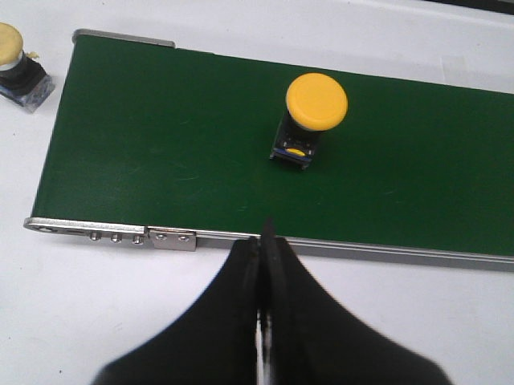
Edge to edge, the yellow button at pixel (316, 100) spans 38 millimetres.
